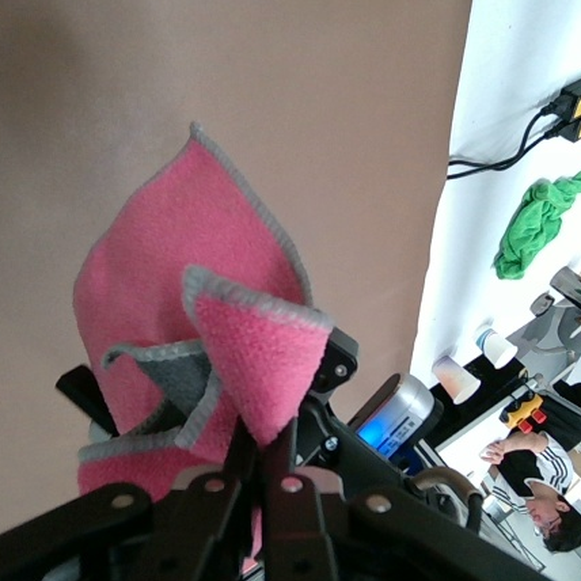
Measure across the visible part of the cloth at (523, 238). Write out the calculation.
Actual size ~ 21.1 cm
Edges: (497, 276), (566, 178)
Size in pixels = sqrt((566 - 497)**2 + (276 - 178)**2) = 120 px
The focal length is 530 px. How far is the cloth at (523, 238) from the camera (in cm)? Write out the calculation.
Depth = focal length * actual size / size in pixels = 530 * 21.1 / 120 = 93.2 cm
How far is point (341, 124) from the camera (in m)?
0.542
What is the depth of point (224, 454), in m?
0.149
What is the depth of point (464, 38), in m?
0.565
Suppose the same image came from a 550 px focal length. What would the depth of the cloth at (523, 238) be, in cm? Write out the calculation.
Depth = focal length * actual size / size in pixels = 550 * 21.1 / 120 = 96.7 cm
